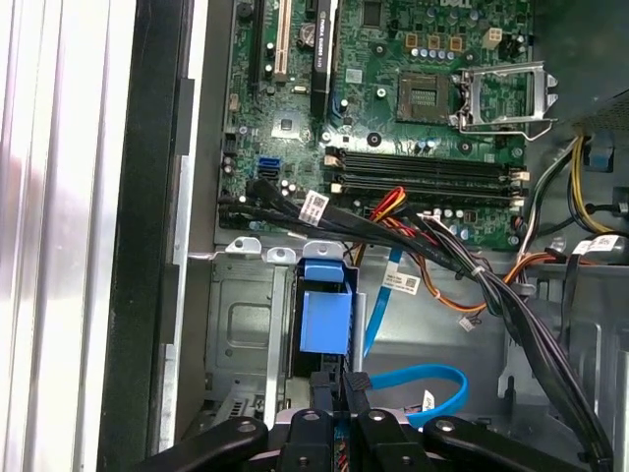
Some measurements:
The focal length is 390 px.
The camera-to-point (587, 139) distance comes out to 30.9 centimeters.
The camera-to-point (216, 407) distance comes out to 31.0 centimeters.
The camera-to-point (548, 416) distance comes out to 27.1 centimeters.
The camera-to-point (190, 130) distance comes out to 15.9 centimeters.
